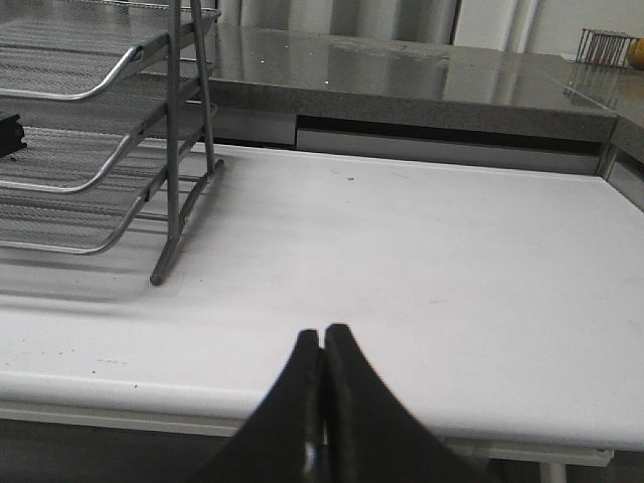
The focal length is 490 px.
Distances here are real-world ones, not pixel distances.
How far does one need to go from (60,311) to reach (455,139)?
565 millimetres

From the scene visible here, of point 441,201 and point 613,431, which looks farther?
point 441,201

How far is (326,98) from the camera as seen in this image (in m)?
0.70

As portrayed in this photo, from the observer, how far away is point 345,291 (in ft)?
1.45

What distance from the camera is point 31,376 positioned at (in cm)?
33.2

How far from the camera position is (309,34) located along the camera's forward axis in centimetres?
117.8

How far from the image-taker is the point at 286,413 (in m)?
0.08

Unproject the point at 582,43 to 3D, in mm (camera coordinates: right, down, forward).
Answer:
(610, -432, 1159)

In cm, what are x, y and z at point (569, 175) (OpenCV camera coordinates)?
(37.2, -8.1, 74.3)

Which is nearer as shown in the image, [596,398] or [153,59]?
[596,398]

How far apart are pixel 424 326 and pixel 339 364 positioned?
0.33 meters

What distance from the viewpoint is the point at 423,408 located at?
0.33m

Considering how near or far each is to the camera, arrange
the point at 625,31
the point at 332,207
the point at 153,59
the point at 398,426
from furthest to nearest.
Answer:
the point at 625,31
the point at 332,207
the point at 153,59
the point at 398,426

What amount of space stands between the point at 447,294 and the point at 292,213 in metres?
0.20

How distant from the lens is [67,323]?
378mm

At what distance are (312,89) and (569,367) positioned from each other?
482 mm

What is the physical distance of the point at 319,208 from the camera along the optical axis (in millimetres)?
583

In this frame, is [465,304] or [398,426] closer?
[398,426]

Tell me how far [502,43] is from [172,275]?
1120 mm

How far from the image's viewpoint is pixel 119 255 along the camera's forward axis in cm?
46.3

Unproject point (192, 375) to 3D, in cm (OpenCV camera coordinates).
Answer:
(-8.7, 10.0, 34.3)

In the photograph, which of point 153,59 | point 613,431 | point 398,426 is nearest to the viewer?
point 398,426

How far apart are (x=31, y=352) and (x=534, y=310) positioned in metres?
0.40
